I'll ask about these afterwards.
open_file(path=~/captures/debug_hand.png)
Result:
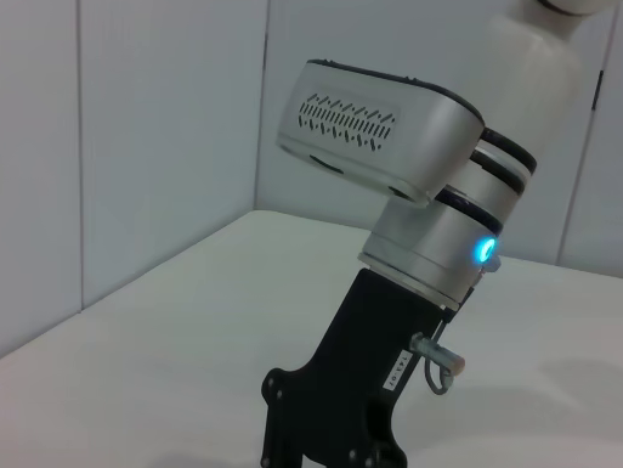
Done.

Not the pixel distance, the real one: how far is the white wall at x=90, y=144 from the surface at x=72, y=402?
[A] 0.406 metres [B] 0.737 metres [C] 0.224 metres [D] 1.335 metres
[C]
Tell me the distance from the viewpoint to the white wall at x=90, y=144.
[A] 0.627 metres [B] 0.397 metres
[A]
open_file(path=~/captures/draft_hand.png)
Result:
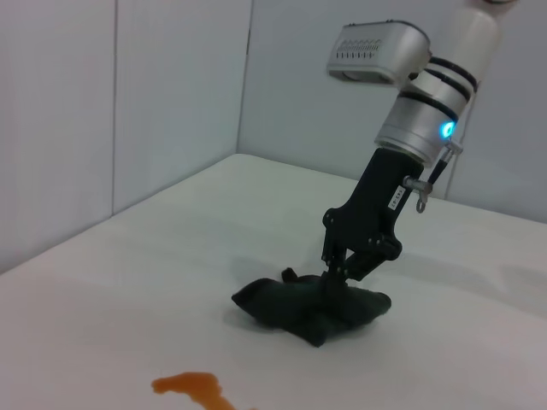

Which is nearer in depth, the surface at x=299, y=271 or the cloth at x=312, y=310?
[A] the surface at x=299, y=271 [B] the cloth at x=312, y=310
[B]
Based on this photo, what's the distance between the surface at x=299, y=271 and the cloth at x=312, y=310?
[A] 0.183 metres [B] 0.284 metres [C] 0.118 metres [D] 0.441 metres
[C]
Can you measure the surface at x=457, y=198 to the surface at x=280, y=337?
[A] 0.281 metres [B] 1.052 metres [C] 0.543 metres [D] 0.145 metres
[C]
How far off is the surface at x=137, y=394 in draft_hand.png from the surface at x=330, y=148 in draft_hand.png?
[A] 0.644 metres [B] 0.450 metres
[A]
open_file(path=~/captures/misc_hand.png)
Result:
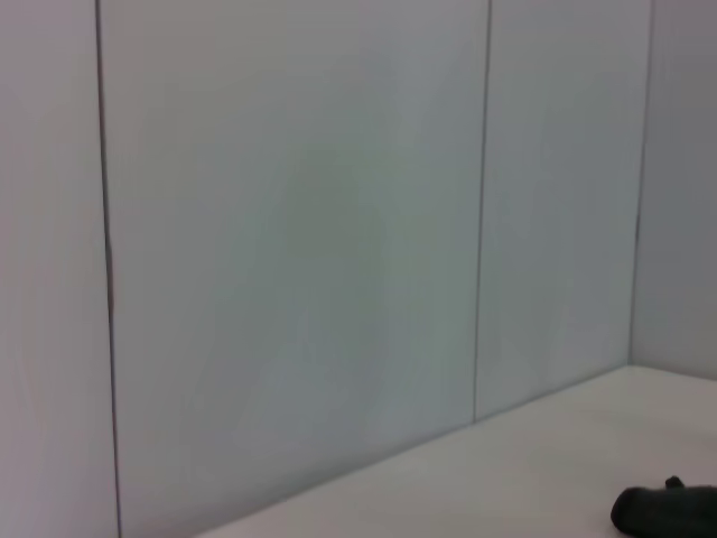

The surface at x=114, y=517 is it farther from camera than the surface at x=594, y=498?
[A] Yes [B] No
[B]
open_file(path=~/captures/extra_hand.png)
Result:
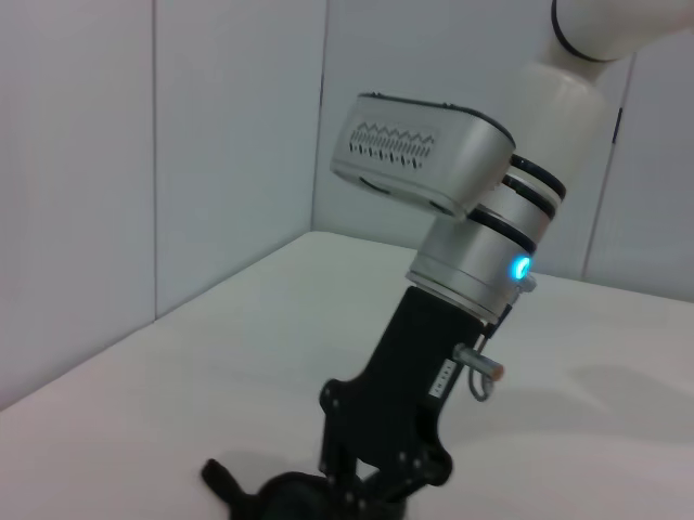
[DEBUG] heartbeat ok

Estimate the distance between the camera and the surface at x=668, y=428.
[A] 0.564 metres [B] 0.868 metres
[A]
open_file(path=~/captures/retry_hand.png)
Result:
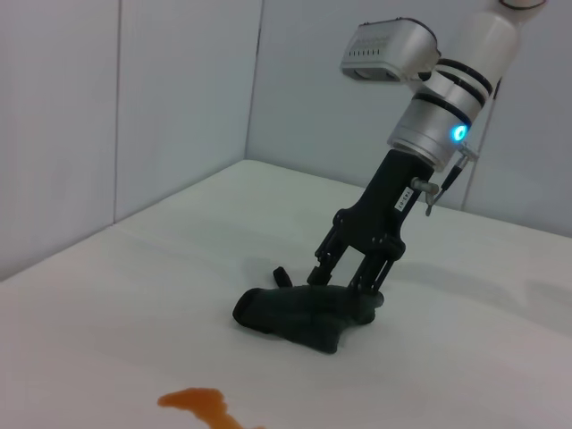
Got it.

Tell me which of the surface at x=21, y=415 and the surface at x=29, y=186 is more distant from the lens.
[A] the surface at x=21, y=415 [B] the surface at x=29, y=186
[B]
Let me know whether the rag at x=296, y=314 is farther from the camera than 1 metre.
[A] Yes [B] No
[B]
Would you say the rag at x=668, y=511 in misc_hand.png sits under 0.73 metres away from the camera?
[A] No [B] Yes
[B]
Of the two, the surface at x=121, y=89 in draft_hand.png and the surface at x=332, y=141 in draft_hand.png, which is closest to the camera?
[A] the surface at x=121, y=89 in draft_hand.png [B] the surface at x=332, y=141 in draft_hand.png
[A]
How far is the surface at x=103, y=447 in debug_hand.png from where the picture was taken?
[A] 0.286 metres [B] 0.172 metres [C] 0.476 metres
[C]
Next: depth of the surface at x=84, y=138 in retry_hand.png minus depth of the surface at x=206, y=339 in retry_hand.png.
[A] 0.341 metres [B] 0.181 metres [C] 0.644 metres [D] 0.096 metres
[D]
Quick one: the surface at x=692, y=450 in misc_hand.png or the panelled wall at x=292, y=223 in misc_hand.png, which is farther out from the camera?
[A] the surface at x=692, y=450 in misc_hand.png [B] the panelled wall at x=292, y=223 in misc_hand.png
[A]
